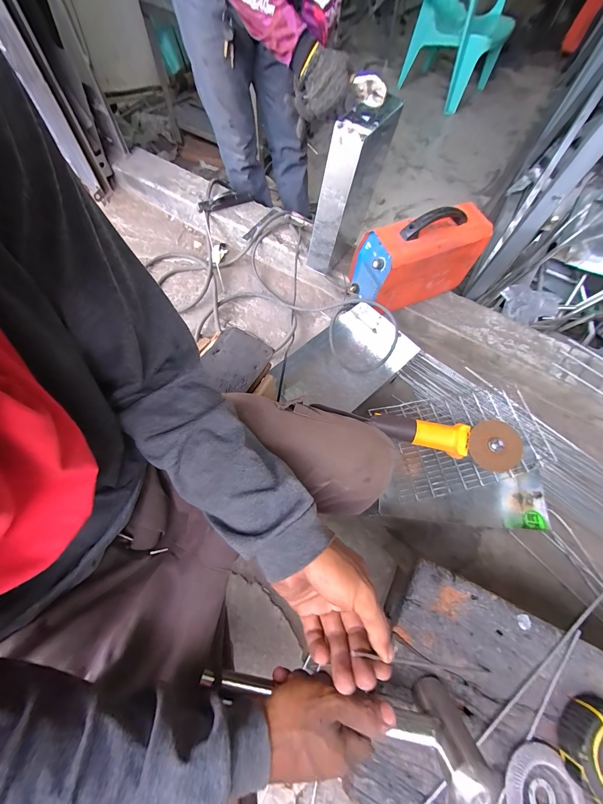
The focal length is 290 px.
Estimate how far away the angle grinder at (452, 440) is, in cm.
60.6
